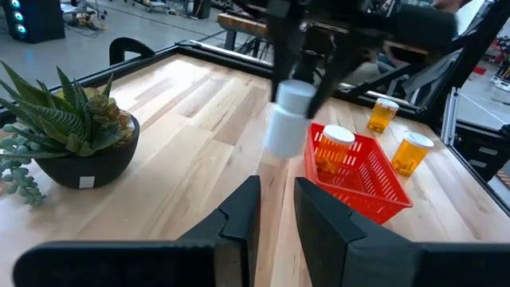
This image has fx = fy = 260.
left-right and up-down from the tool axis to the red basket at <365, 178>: Right 151 millimeters / down 122 millimeters.
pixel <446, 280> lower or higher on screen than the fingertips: Lower.
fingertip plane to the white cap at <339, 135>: 243 millimeters.
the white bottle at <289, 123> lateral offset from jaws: Right 20 millimeters.
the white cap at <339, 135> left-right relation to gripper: Right.
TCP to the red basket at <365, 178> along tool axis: 248 millimeters.
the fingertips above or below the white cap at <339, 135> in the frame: Below.
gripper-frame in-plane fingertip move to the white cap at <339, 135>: Right 102 millimeters / down 52 millimeters.
